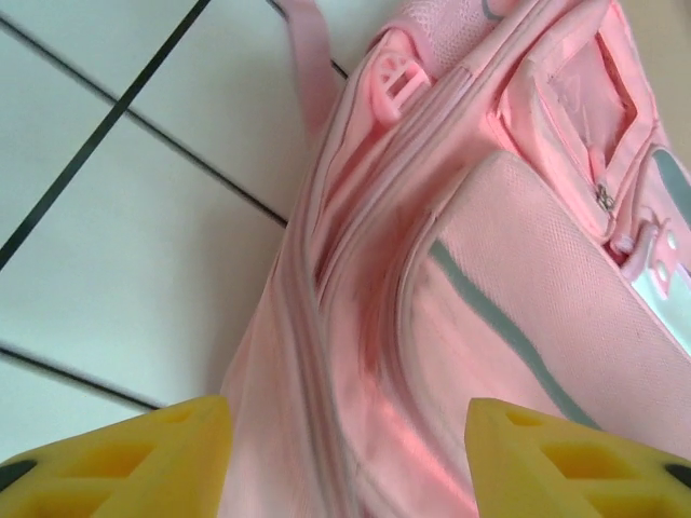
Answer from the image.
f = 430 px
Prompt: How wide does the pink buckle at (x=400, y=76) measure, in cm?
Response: 2.1 cm.

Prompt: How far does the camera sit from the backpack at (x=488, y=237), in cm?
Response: 18.6 cm.

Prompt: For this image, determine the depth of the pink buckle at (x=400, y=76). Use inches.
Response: 7.5 in.

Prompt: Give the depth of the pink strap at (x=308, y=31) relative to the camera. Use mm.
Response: 227 mm.

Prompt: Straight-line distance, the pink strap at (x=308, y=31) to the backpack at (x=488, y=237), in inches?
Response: 5.7 in.

